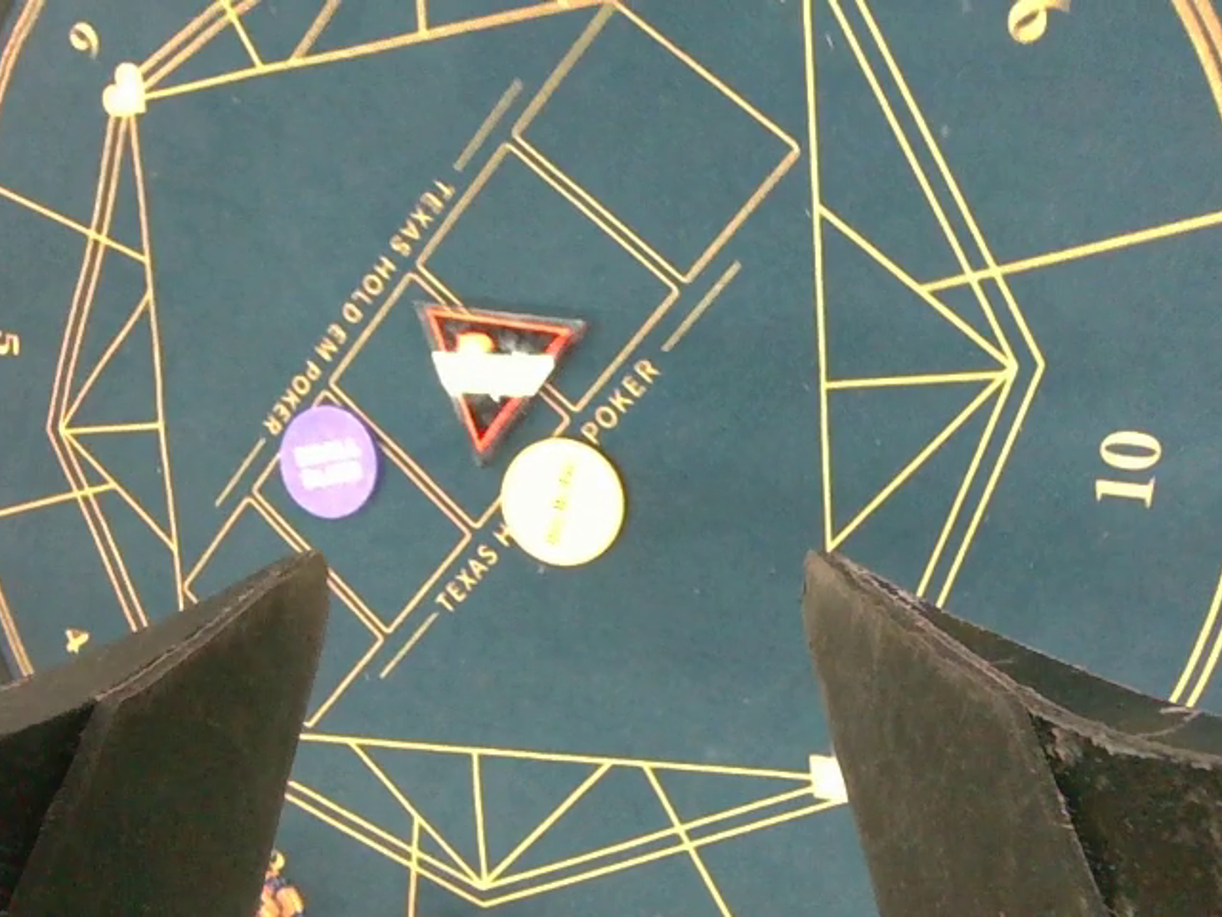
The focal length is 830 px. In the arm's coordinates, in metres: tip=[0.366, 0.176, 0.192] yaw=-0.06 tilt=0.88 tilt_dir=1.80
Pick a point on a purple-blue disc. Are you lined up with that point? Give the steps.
Purple-blue disc: at (329, 453)
Where the gripper would land if lowered straight down: (705, 550)
Gap right in the image ≈ -0.157 m
Gap up in the image ≈ 0.038 m
Image right, in the arm's axes = (cos(yaw), sin(yaw)) = (cos(-0.06), sin(-0.06)) = (0.998, -0.060)
Image up, in the arm's axes = (-sin(yaw), cos(yaw)) = (0.060, 0.998)
Move = gap right · image right + gap up · image up = -0.157 · (0.998, -0.060) + 0.038 · (0.060, 0.998) = (-0.154, 0.047) m
Goal = tip + move = (0.366, 0.176) + (-0.154, 0.047) = (0.212, 0.223) m
Length of the move = √((-0.154)² + 0.047²) = 0.161 m
Lined up (within 0.02 m)? 0.161 ≥ 0.02, so no
